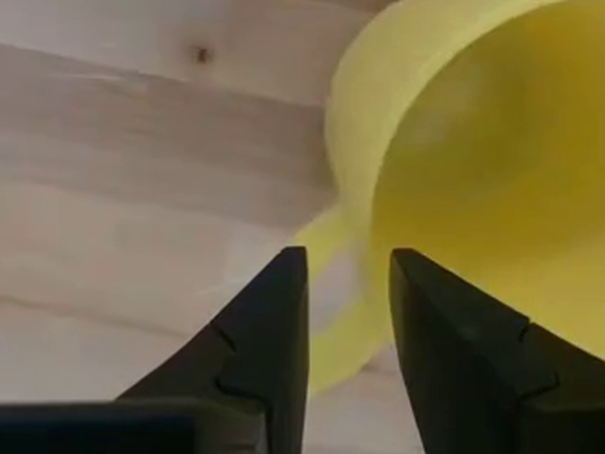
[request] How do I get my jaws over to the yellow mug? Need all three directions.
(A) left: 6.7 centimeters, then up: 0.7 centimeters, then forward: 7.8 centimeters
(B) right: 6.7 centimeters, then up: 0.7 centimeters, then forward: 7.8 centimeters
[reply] (B)
